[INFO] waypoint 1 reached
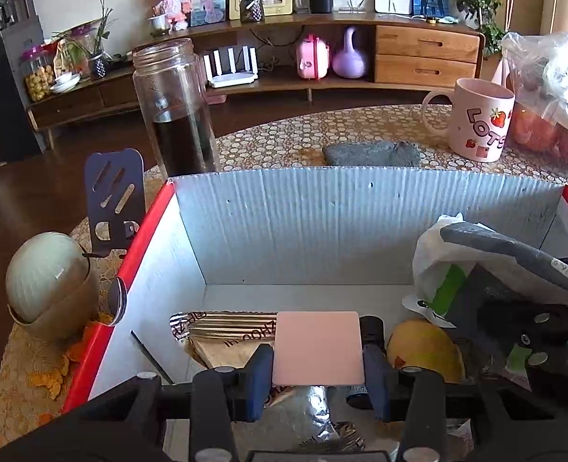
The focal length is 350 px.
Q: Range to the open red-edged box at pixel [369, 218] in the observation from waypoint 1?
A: 23.2cm.
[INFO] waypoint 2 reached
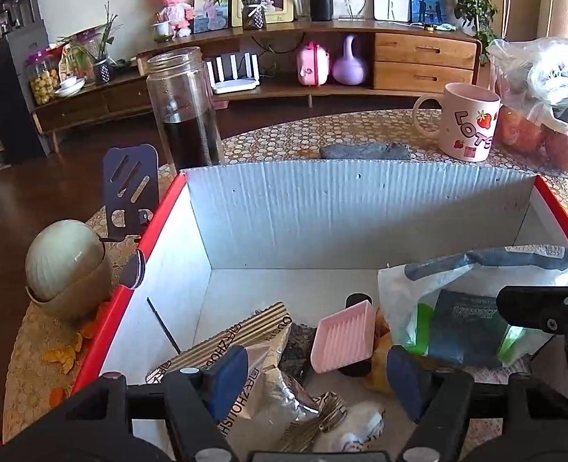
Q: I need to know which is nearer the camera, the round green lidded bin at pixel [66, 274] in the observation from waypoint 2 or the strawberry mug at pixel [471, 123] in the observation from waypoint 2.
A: The round green lidded bin.
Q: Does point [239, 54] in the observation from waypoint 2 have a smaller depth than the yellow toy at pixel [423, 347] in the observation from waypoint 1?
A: No.
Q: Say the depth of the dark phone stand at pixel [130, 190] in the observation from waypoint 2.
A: 28.2cm.
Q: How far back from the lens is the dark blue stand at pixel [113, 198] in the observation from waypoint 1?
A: 24.9cm.
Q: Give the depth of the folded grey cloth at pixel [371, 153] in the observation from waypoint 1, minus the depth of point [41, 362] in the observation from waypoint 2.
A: 15.3cm.
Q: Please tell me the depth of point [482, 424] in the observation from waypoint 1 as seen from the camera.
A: 6.3cm.
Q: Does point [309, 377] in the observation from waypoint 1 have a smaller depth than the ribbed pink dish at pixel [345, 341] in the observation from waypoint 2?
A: Yes.
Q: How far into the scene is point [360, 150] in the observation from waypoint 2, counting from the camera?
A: 45.1cm.
